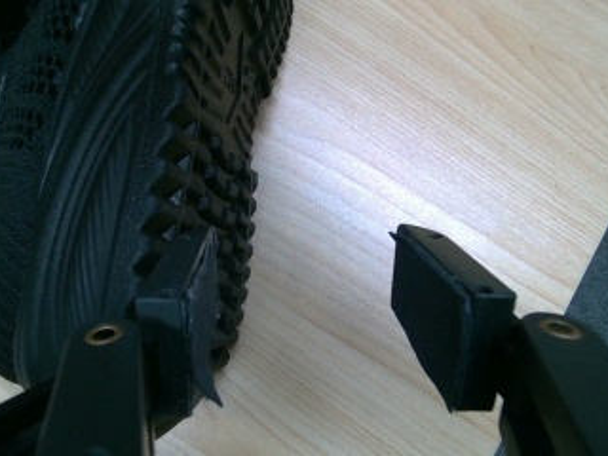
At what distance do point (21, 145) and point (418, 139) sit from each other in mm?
164

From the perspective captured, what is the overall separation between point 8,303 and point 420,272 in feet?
0.340

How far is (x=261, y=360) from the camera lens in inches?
6.73

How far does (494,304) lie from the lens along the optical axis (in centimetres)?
7.2

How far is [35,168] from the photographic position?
4.03 inches

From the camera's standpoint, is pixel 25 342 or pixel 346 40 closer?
pixel 25 342

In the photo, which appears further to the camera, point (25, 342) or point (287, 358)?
point (287, 358)

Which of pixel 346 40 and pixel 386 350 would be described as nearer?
pixel 386 350

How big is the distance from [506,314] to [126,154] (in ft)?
0.285

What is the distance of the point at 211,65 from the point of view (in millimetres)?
122

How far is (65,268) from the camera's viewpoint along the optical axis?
0.307 ft

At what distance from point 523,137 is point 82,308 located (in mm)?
206

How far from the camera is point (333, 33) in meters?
0.211

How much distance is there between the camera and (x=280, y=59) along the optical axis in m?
0.191

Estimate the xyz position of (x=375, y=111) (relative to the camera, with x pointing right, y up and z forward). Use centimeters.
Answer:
(3.4, 5.7, 20.4)

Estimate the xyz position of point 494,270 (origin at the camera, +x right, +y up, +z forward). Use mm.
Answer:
(85, -19, 191)

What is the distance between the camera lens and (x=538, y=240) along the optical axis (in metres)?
0.197
